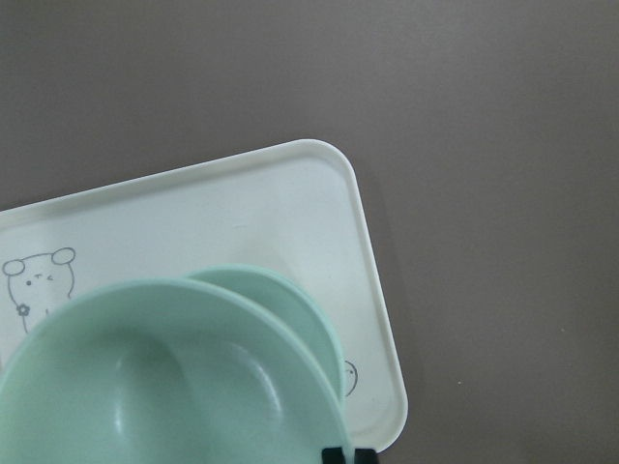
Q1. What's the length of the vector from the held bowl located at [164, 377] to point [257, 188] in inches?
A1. 5.9

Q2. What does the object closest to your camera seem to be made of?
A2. It seems to be made of smooth plastic.

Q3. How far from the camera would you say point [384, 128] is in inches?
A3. 12.6

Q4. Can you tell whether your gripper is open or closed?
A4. No, too little of the gripper is in view to tell for sure.

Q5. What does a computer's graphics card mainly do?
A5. It processes and renders the images shown on a display.

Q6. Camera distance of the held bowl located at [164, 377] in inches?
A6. 8.6

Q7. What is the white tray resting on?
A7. A dark grey-brown surface.

